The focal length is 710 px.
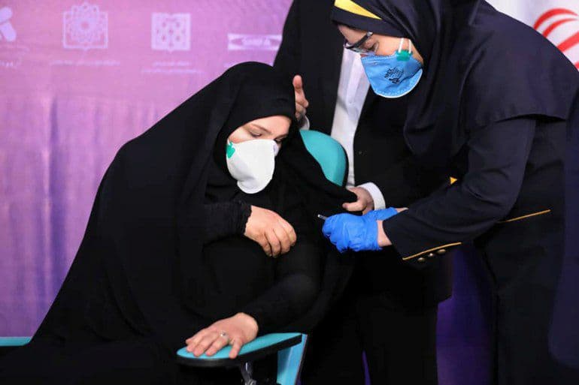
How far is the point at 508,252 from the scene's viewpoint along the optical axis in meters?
1.64

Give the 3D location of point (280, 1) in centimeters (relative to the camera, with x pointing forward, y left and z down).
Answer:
(277, 4, -74)

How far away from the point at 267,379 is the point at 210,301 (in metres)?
0.27

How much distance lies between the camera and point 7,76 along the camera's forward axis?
9.16 ft

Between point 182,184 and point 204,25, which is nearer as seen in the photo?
point 182,184

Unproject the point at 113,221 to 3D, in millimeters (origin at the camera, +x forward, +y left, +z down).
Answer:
(1810, 447, 73)

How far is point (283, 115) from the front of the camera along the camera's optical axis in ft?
5.99

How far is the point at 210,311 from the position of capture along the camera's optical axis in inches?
69.6

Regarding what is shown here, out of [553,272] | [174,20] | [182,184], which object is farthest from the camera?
[174,20]

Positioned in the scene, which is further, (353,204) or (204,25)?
(204,25)

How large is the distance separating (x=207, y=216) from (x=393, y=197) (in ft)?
1.73

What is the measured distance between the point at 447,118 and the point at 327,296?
0.55 meters

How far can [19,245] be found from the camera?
2857mm

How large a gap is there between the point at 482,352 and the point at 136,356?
167 centimetres

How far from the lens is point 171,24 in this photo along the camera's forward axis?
9.09 feet

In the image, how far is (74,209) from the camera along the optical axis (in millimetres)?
2854

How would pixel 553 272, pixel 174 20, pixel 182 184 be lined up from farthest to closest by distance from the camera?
1. pixel 174 20
2. pixel 182 184
3. pixel 553 272

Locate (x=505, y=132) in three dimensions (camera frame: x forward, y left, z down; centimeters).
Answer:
(148, -45, -13)

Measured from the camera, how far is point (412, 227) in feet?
5.34

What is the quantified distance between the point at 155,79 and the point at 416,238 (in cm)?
153

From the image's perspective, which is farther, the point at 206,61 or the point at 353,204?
the point at 206,61

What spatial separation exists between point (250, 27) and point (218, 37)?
0.43ft

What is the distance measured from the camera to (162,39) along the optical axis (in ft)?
9.09
